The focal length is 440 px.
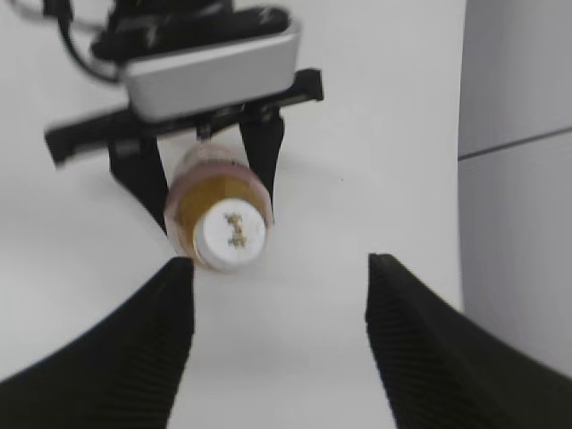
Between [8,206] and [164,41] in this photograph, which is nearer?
[164,41]

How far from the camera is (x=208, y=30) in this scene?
0.168m

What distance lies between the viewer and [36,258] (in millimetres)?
349

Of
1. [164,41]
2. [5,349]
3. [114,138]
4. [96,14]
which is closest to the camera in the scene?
[164,41]

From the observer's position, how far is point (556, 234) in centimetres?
53.8

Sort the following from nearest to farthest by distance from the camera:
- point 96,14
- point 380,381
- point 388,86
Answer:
1. point 96,14
2. point 380,381
3. point 388,86

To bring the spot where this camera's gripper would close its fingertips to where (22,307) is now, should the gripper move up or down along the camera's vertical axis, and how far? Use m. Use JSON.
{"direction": "down", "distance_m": 0.059}

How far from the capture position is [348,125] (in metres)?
0.517

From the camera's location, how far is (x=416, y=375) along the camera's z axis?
0.085 metres

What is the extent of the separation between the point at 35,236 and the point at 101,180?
0.067 meters

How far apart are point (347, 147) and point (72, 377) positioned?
1.526 ft

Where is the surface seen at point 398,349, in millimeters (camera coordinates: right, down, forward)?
(24, 33, 97)

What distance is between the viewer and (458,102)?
24.16 inches

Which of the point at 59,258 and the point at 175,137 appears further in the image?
the point at 175,137

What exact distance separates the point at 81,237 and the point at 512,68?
0.585 metres

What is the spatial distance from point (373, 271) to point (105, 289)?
0.316m

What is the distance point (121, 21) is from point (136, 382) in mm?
144

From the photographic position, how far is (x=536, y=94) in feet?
1.903

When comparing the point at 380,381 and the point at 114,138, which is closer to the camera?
the point at 114,138

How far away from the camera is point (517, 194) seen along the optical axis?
0.585m

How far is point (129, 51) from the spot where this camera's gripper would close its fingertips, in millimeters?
107

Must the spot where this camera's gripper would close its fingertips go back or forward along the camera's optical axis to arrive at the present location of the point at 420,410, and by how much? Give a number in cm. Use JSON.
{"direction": "back", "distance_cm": 3.7}

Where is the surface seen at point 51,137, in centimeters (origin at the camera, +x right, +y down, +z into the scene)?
(-12.6, -3.3, 23.6)

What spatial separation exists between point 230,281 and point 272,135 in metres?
0.200

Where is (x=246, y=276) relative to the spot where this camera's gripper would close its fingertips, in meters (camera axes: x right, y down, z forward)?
(-0.040, 0.052, 0.311)

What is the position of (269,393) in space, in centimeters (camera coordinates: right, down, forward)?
(-1.8, 18.7, 42.2)

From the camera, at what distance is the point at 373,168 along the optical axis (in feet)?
1.730
